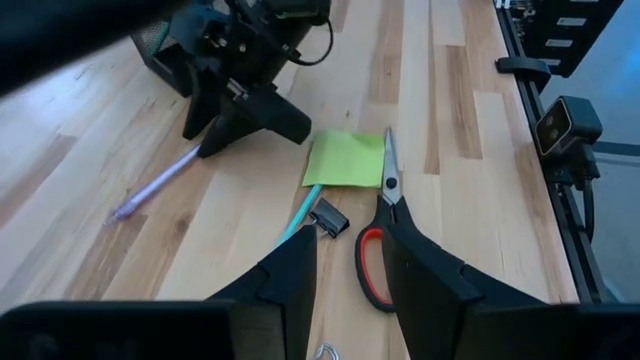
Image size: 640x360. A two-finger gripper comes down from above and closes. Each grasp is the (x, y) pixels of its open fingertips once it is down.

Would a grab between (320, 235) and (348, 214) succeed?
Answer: Yes

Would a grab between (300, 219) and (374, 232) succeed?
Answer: No

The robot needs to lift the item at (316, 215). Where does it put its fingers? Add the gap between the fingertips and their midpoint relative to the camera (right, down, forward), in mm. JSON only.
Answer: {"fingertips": [[318, 235], [346, 211]], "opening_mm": 34, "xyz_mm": [9, 35, 287]}

